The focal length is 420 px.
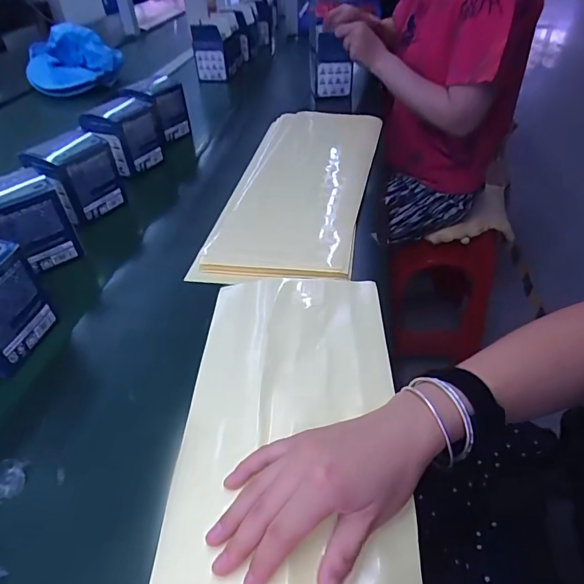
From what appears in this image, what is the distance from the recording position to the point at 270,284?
0.437 metres

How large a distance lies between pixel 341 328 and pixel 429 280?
104.5cm

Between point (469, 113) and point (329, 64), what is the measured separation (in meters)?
0.313

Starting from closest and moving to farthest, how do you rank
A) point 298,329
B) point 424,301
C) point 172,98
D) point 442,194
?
point 298,329, point 172,98, point 442,194, point 424,301

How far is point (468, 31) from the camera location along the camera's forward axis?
2.504 feet

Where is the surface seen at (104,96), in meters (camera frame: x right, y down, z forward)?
(-0.470, -0.489, 1.053)

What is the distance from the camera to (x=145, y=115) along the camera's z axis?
2.119 ft

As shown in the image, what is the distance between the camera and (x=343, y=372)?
1.300 ft

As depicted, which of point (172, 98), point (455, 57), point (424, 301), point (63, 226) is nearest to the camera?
point (63, 226)

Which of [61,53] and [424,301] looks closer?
[61,53]

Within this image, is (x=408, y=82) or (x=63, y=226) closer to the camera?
(x=63, y=226)

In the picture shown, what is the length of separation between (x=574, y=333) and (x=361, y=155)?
604 millimetres

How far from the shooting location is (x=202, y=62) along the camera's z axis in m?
1.015

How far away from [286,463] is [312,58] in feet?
3.004

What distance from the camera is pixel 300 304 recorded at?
413 millimetres

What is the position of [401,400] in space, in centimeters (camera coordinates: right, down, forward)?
(7.7, 7.6, 29.7)

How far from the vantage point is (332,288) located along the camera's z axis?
0.428 meters

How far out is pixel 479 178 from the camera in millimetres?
995

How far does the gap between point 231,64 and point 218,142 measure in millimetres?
193

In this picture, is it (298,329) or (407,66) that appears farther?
(407,66)

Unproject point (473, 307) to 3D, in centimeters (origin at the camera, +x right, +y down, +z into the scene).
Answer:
(66.6, 5.7, 154.2)

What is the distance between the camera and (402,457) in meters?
0.258

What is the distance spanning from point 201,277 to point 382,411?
25.5cm
